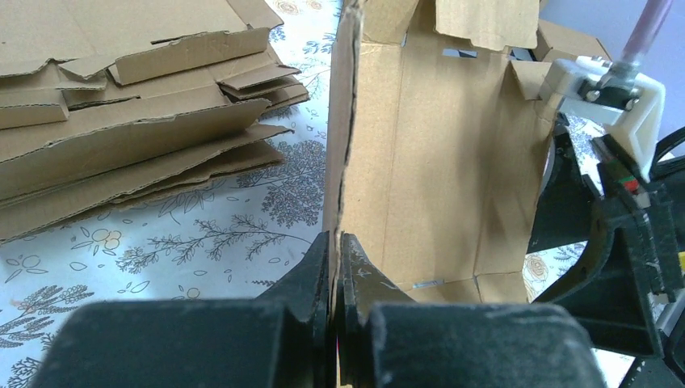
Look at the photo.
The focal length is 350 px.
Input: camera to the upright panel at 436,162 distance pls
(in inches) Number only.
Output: 10.0
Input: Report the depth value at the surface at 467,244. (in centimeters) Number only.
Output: 28.3
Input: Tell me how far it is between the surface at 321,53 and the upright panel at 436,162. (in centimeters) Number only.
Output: 22.6
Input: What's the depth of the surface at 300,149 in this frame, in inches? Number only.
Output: 12.6
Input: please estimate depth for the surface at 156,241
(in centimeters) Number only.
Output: 23.6
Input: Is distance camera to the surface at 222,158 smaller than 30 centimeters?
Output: yep
